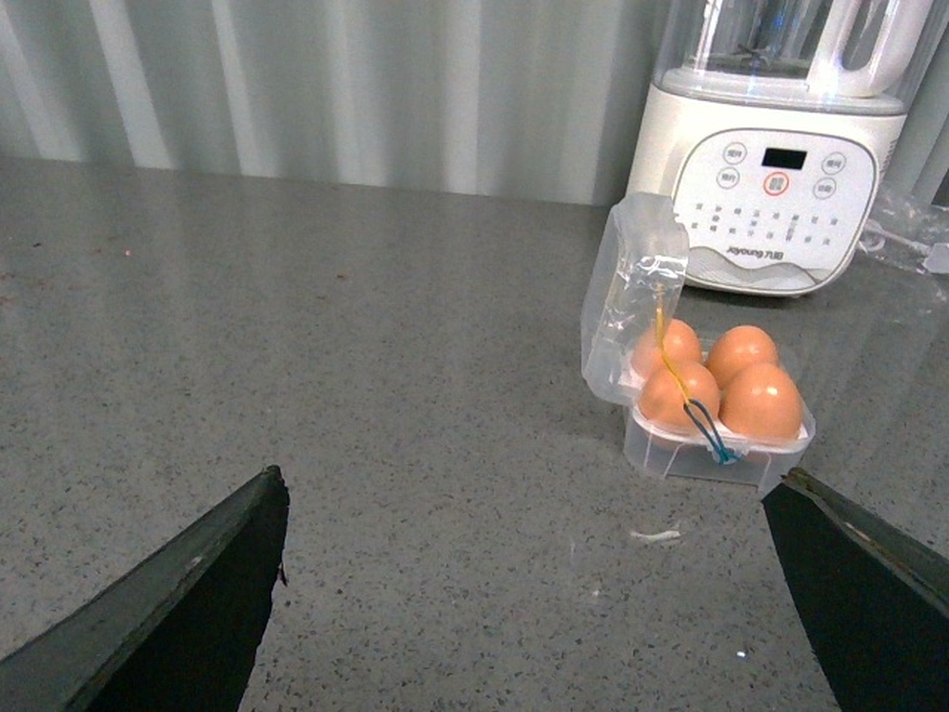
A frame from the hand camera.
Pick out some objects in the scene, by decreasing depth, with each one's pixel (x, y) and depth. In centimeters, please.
- clear plastic bag: [903, 232], 68.8 cm
- white blender: [771, 129], 45.8 cm
- brown egg: [740, 347], 35.6 cm
- brown egg: [681, 341], 34.8 cm
- brown egg: [662, 401], 31.9 cm
- brown egg: [761, 401], 31.5 cm
- clear plastic bag: [642, 257], 28.4 cm
- clear plastic egg carton: [641, 263], 28.3 cm

